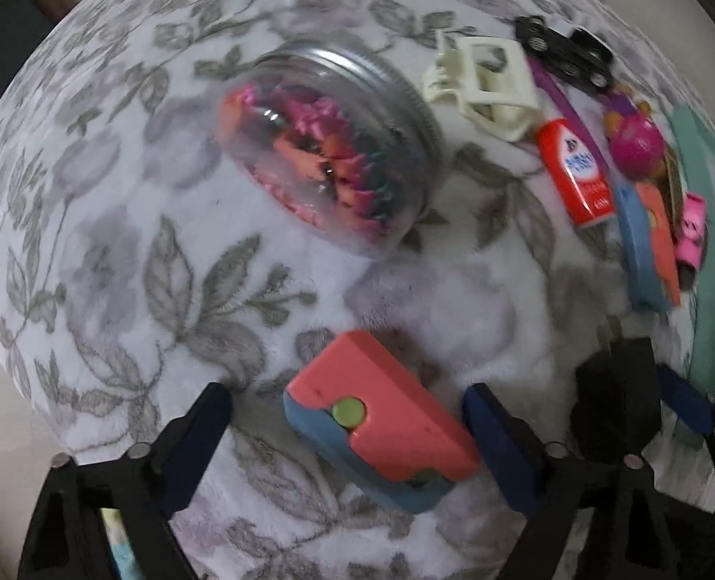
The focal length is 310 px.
Point [260, 539] and point [576, 241]: which one is nearer to the camera?

point [260, 539]

how far away is point [162, 216] from the camera in this shot

around 11.7 cm

Point [525, 461] nearer to the lens than point [443, 371]? Return a boolean.

true

Estimate the real-world distance between point [528, 415] and point [162, 216].

around 18.5 cm

